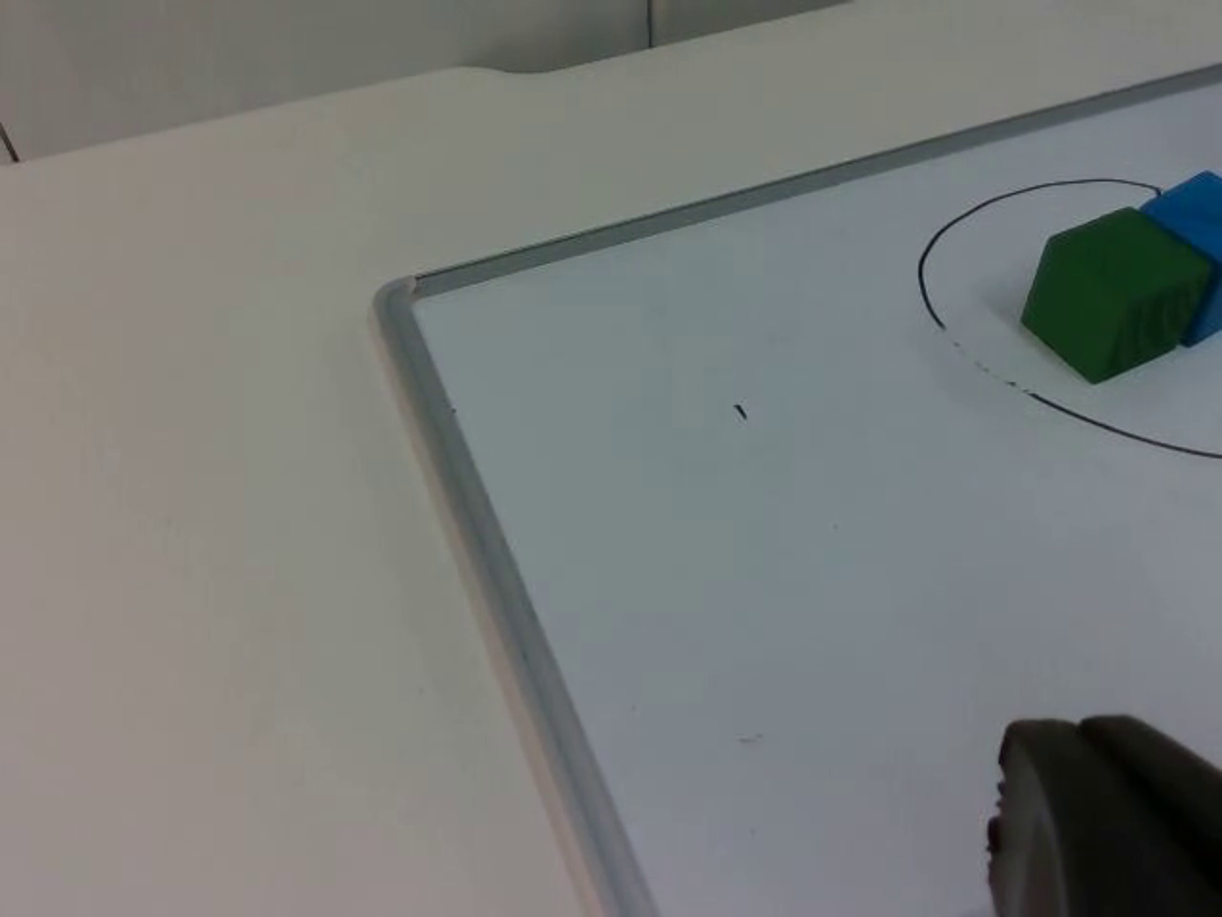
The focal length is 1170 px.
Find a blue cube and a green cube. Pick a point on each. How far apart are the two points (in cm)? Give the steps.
Blue cube: at (1186, 211), depth ~ 53.4 cm
Green cube: at (1117, 291), depth ~ 50.4 cm
Gap in the image plane ~ 6.0 cm
Depth gap = 53.4 - 50.4 = 3.0 cm
Total distance = sqrt(gap in the image plane**2 + depth gap**2) = sqrt(6.0**2 + 3.0**2) = 6.7 cm
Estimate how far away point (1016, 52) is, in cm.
74.1
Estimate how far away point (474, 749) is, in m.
0.417
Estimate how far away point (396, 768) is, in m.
0.412
